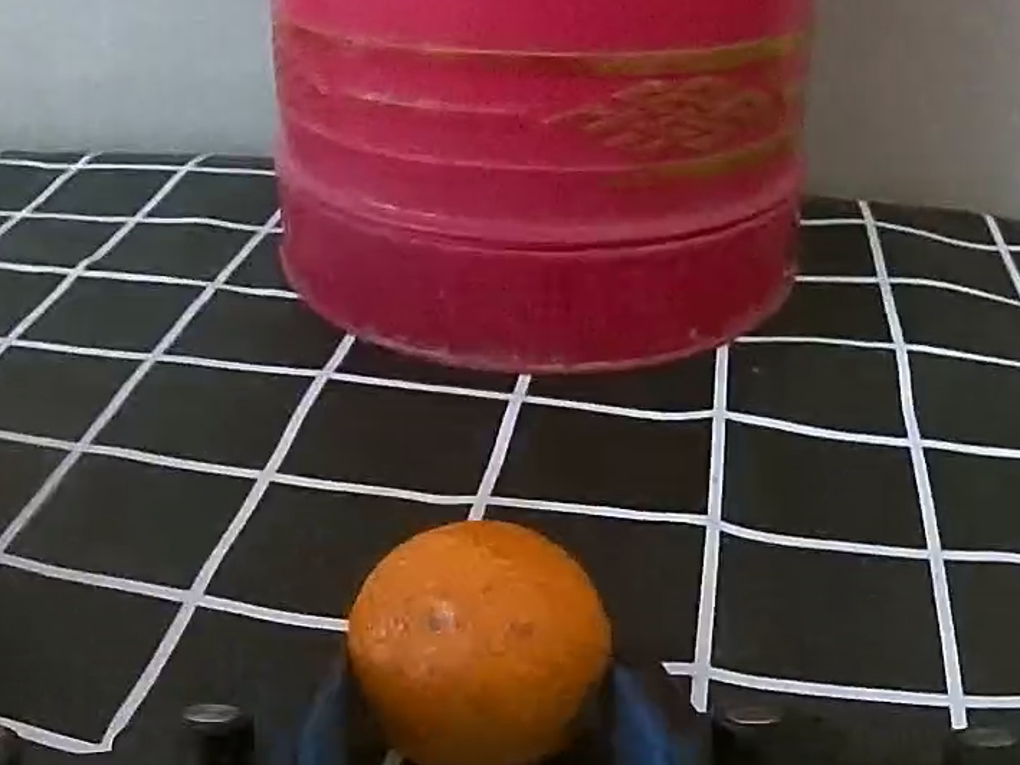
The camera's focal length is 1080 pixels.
I'm curious how wide the small orange located at (478, 633) is. In centimeters, please. Number only.

3.6

How far does the small orange located at (478, 633) lie from the point of view of this shot? In centimeters, please. Number only.

14.4

